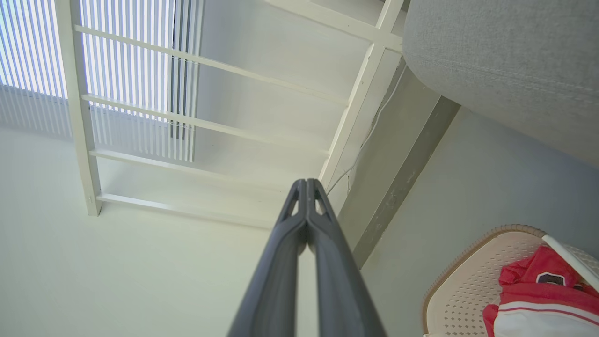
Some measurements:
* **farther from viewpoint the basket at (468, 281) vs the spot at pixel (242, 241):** spot at pixel (242, 241)
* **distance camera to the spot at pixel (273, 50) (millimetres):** 873
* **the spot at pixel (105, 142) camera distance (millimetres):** 873
